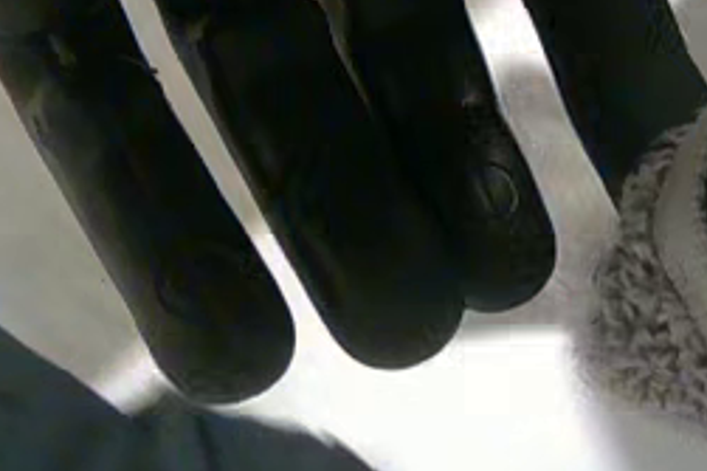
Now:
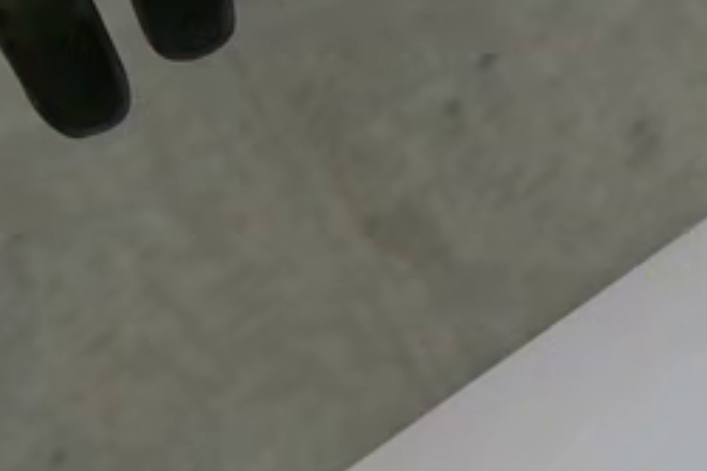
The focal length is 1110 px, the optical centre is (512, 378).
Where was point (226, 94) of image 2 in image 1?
out of view
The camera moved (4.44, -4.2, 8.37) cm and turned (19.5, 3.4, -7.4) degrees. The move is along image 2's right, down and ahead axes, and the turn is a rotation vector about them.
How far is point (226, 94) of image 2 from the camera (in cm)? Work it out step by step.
Match in image 1: out of view, so can't triangulate
Depth ≈ 63.2 cm
